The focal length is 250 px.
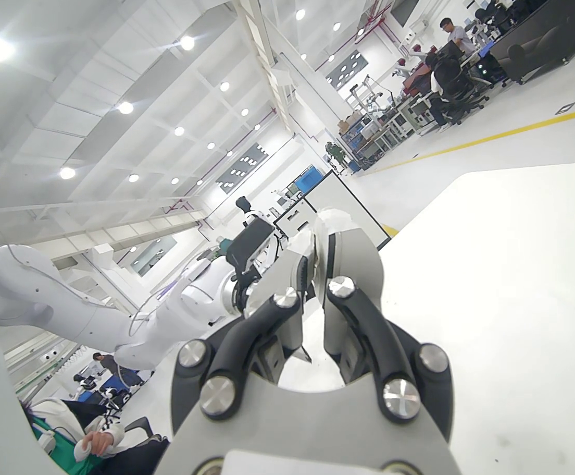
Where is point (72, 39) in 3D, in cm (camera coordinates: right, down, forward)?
(-224.5, -204.0, 232.3)

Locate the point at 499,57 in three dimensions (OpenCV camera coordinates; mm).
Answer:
(3085, -2619, 3065)

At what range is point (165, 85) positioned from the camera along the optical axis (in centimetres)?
374.6

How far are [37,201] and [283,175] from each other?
461.0 cm

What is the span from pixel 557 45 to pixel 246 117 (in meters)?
5.629

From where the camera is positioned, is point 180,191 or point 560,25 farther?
point 180,191

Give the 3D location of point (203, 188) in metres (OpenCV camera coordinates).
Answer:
(-2.126, -1.290, 6.410)

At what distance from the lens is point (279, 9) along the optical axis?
3.772 metres

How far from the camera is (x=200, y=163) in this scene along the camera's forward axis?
6.263 metres

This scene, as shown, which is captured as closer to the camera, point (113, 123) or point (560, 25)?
point (560, 25)

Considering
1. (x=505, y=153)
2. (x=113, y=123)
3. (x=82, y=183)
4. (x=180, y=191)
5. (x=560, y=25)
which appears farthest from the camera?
(x=180, y=191)

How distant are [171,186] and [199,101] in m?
2.460

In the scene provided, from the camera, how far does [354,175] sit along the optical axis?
6.170m

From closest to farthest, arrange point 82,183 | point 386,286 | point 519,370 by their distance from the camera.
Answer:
point 519,370
point 386,286
point 82,183

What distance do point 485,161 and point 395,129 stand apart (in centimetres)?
422.2

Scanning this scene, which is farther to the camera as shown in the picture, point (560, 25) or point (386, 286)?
point (560, 25)

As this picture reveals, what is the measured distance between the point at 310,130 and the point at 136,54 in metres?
3.985

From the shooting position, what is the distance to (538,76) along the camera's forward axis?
2.807 m

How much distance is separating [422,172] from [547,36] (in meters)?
2.208

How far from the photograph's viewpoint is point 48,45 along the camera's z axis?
220.8cm

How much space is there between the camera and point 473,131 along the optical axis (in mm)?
3109

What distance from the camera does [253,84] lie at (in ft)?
17.182

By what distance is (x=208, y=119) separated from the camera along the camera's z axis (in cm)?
516.4
